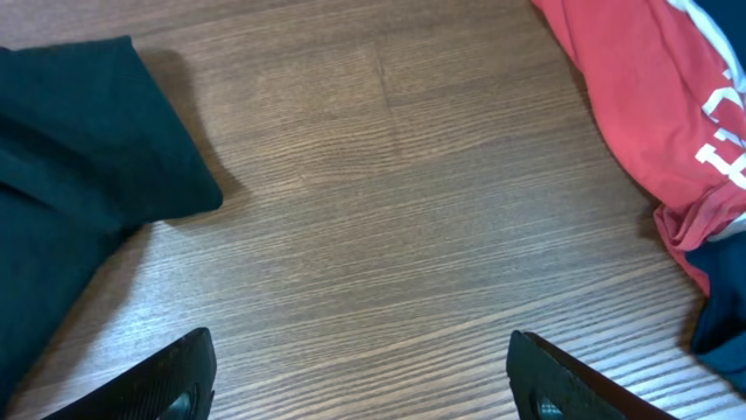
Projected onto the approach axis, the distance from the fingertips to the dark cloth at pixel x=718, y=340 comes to 5 inches.
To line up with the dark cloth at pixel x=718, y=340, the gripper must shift right.
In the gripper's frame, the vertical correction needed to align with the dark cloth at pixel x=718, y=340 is 5 inches down.
